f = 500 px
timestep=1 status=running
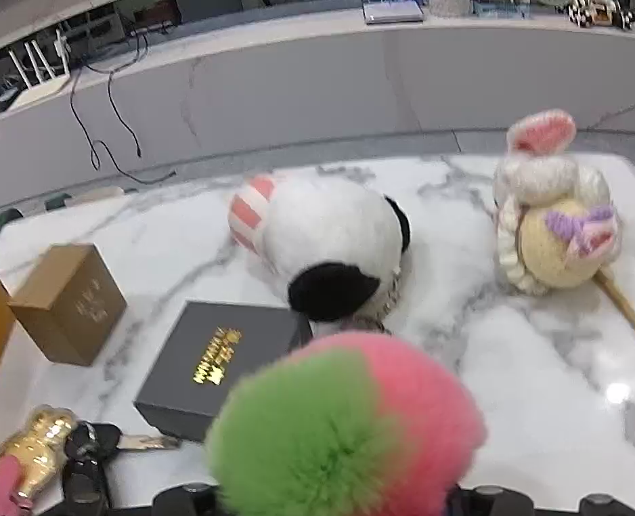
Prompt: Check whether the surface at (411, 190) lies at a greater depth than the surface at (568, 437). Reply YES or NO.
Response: YES

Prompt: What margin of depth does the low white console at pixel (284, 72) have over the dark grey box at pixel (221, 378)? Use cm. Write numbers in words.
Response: one hundred centimetres

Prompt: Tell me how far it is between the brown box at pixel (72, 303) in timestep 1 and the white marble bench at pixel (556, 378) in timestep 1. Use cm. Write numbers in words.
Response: twenty-nine centimetres

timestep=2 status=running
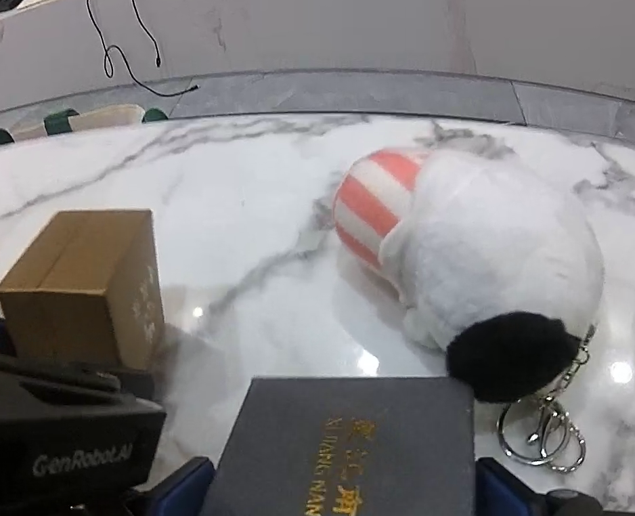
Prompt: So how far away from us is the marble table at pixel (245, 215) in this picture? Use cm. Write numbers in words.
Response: twenty-seven centimetres

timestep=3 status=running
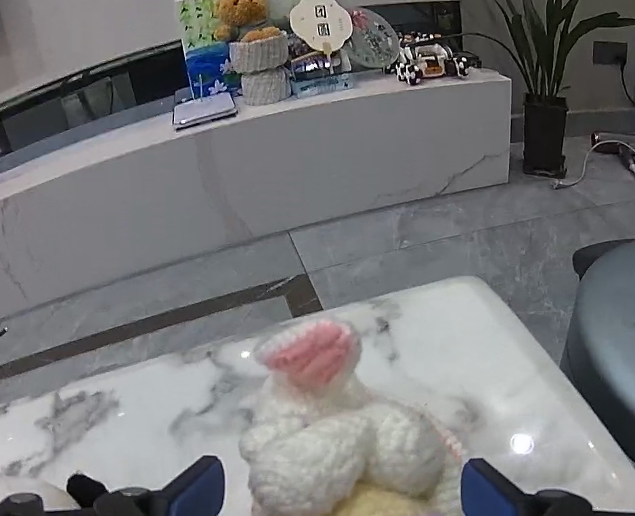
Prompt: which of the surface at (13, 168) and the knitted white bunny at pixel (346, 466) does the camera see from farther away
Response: the surface at (13, 168)

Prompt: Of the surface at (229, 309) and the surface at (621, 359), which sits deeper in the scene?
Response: the surface at (229, 309)

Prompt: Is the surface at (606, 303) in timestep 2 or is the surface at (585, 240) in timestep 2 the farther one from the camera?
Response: the surface at (606, 303) in timestep 2

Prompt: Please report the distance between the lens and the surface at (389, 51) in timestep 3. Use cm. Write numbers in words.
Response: one hundred twenty-five centimetres

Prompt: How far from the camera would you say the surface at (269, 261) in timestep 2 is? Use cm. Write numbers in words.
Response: twenty-four centimetres

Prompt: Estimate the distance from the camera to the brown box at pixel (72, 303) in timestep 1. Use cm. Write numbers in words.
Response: twenty-nine centimetres

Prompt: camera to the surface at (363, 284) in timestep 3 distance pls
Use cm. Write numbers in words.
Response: one hundred three centimetres

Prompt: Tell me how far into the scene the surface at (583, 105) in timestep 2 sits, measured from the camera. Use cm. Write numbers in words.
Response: one hundred six centimetres

